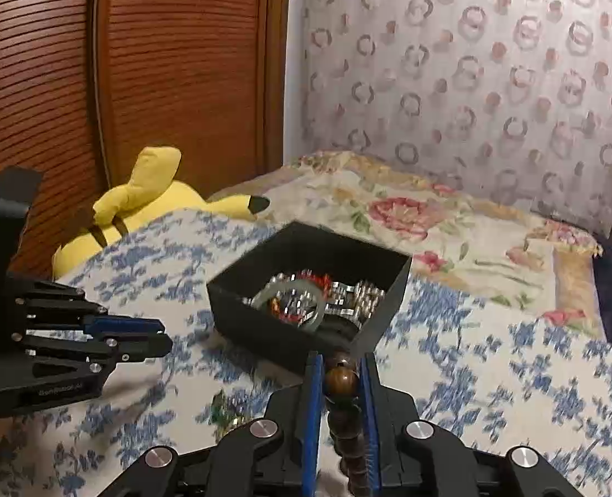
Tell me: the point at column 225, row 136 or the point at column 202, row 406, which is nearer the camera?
point at column 202, row 406
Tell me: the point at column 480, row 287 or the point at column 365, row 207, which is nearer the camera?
point at column 480, row 287
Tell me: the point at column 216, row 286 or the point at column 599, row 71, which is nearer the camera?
point at column 216, row 286
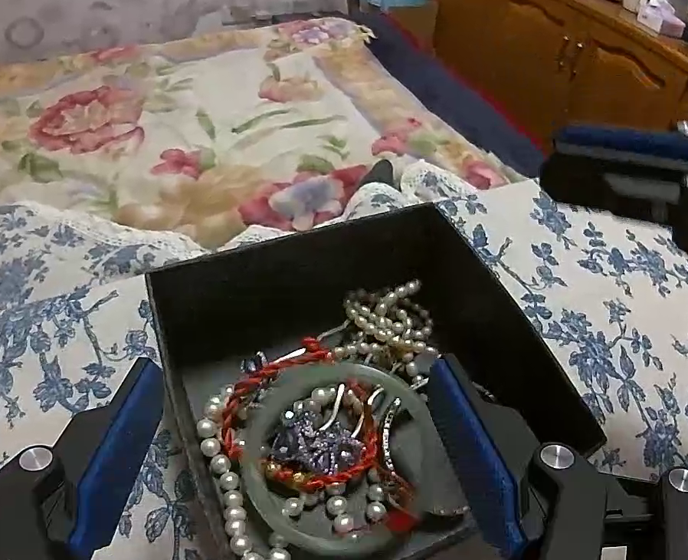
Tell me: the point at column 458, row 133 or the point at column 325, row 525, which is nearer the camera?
point at column 325, row 525
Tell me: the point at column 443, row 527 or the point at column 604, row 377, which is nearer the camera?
point at column 443, row 527
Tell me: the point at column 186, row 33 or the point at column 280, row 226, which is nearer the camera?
point at column 280, row 226
